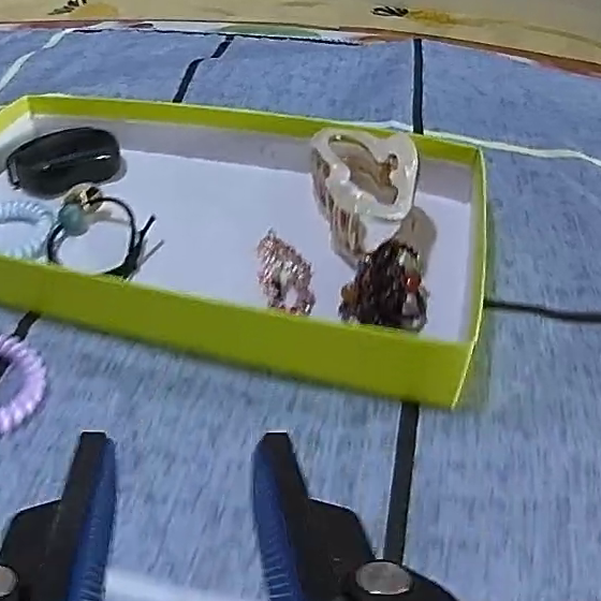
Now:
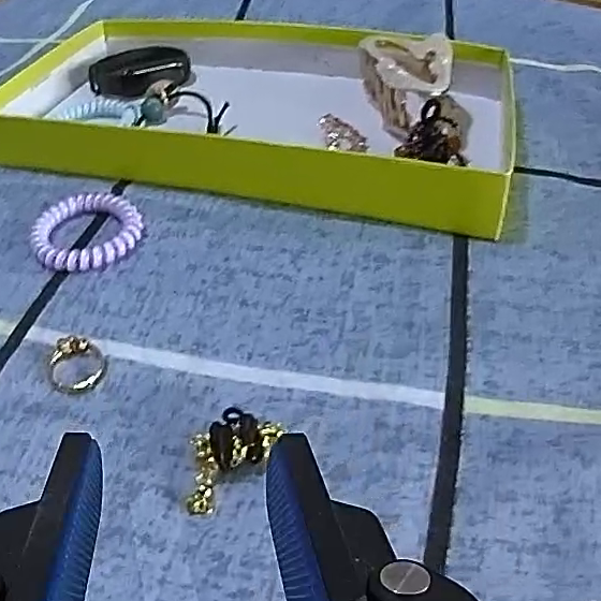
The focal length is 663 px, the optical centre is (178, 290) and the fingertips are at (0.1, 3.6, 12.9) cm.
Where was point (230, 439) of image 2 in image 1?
out of view
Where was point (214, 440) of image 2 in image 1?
out of view
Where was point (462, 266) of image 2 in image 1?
[407, 450]
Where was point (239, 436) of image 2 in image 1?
out of view
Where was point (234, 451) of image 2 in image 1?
out of view
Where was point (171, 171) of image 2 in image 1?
[83, 311]
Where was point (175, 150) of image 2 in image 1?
[87, 294]
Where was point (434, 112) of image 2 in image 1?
[389, 253]
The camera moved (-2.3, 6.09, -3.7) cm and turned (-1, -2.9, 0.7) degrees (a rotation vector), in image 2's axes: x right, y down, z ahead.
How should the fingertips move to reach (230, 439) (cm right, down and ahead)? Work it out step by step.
Same point in image 1: out of view, so can't triangulate
Estimated depth ~ 19.6 cm
Right of the camera = (x - centre x) * depth / focal length = (230 - 178) * 19.6 / 663 = 1.5 cm
Down from the camera = (y - centre y) * depth / focal length = (439 - 290) * 19.6 / 663 = 4.4 cm
Offset = (right, down, depth) - fingertips = (1.5, 4.4, 19.6) - (0.1, 3.6, 12.9) = (1.4, 0.8, 6.7) cm
Between the fingers? no
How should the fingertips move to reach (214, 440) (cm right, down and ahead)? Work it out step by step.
Same point in image 1: out of view, so can't triangulate
Estimated depth ~ 19.8 cm
Right of the camera = (x - centre x) * depth / focal length = (214 - 178) * 19.8 / 663 = 1.1 cm
Down from the camera = (y - centre y) * depth / focal length = (440 - 290) * 19.8 / 663 = 4.5 cm
Offset = (right, down, depth) - fingertips = (1.1, 4.5, 19.8) - (0.1, 3.6, 12.9) = (1.0, 0.9, 6.9) cm
Between the fingers? no
